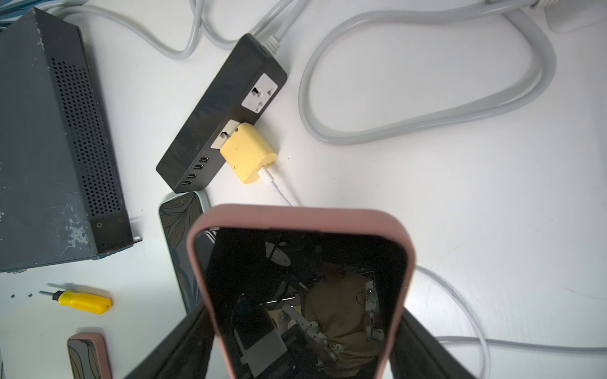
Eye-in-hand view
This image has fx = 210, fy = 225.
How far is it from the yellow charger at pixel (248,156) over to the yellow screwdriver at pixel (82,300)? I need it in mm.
Approximately 352 mm.
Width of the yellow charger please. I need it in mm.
Approximately 43 mm.
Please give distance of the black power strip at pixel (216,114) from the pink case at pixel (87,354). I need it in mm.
Approximately 418 mm.
